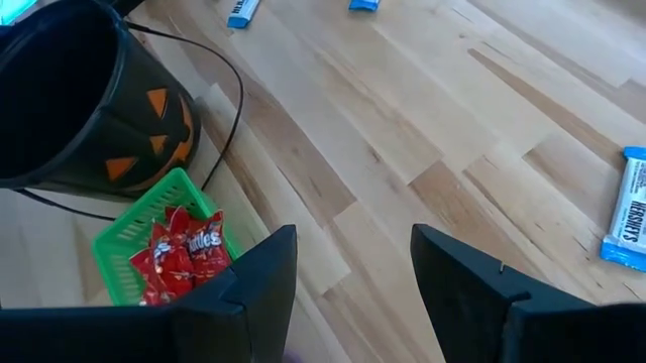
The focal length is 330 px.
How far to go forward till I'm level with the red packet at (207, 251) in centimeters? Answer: ~12.9 cm
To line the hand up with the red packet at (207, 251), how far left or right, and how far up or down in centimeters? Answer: left 10.8 cm / down 8.8 cm
